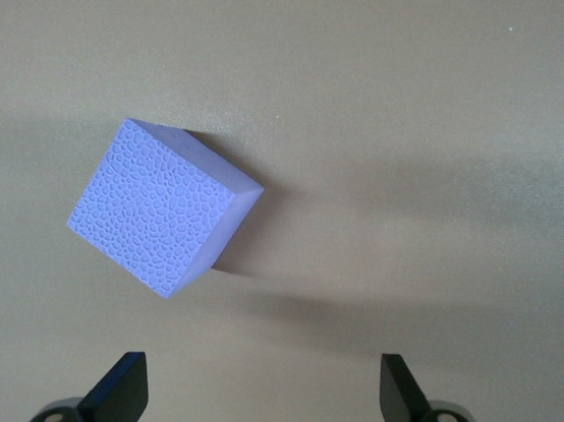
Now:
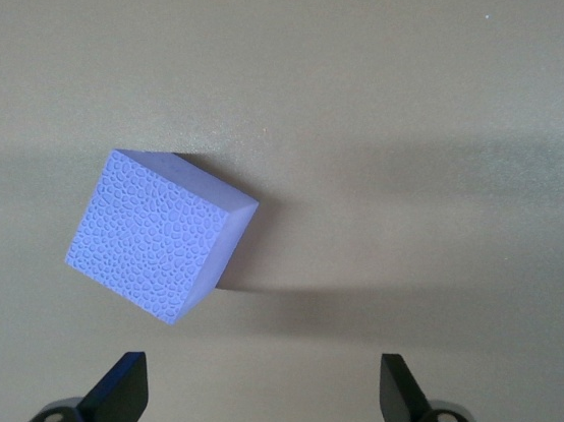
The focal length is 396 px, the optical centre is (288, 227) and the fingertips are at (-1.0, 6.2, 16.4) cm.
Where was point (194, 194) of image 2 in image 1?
[203, 171]
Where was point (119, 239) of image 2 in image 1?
[123, 208]
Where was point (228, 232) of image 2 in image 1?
[231, 213]
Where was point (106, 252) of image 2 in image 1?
[108, 220]
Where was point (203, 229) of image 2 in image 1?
[207, 207]
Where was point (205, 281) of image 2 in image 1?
[203, 259]
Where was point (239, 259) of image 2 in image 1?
[239, 242]
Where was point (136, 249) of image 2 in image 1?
[139, 220]
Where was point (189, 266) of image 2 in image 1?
[190, 243]
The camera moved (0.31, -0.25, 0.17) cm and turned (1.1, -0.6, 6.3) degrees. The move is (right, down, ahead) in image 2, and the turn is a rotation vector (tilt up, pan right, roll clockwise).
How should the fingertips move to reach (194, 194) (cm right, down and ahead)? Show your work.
Match in image 1: (203, 171)
Lens distortion: small
With the camera's turn undone = (203, 171) rotated by (-1.1, 0.6, -6.3) degrees = (202, 188)
Parallax in x = 202 - 194 = 8 px, too small to triangulate
Depth by eye ≈ 16.7 cm
Right of the camera = (x - centre x) · depth / focal length = (194 - 288) · 16.7 / 396 = -4.0 cm
Down from the camera = (y - centre y) · depth / focal length = (194 - 227) · 16.7 / 396 = -1.4 cm
From the fingertips = (right, down, depth) - fingertips = (-4.0, -1.4, 16.7) - (-1.0, 6.2, 16.4) = (-3.0, -7.6, 0.3) cm
Between the fingers? no
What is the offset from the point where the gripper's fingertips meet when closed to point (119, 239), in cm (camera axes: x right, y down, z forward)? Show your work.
Match in image 1: (123, 208)
Lens distortion: small
With the camera's turn undone = (123, 208) rotated by (-1.1, 0.6, -6.3) degrees = (127, 234)
Parallax in x = 127 - 119 = 8 px, too small to triangulate
Depth by eye ≈ 17.5 cm
Right of the camera = (x - centre x) · depth / focal length = (119 - 288) · 17.5 / 396 = -7.5 cm
Down from the camera = (y - centre y) · depth / focal length = (239 - 227) · 17.5 / 396 = 0.5 cm
From the fingertips = (right, down, depth) - fingertips = (-7.5, 0.5, 17.5) - (-1.0, 6.2, 16.4) = (-6.5, -5.7, 1.1) cm
Between the fingers? no
